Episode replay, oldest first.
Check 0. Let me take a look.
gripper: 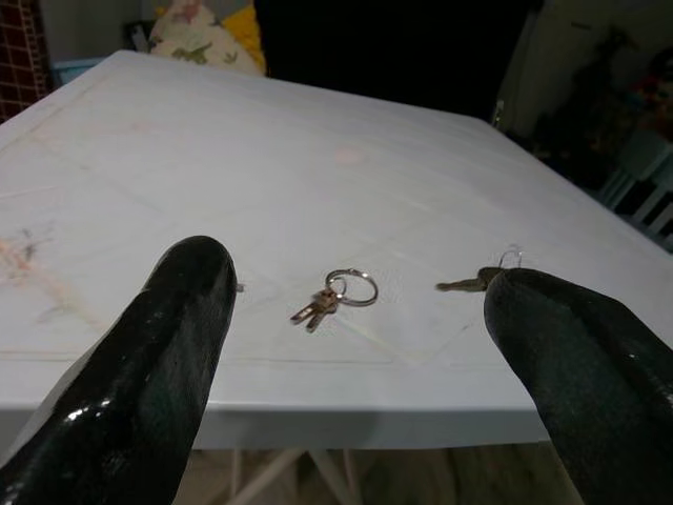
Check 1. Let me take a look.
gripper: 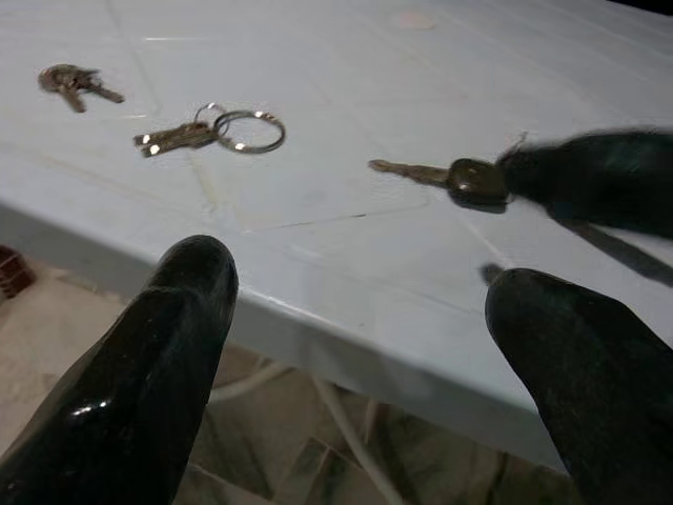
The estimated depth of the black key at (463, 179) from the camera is 23.1 cm.
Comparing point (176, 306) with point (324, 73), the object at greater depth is point (324, 73).
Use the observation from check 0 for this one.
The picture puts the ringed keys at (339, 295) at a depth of 32.1 cm.
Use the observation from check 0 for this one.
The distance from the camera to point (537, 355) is 8.4 cm.
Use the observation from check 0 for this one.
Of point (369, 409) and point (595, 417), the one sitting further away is point (369, 409).
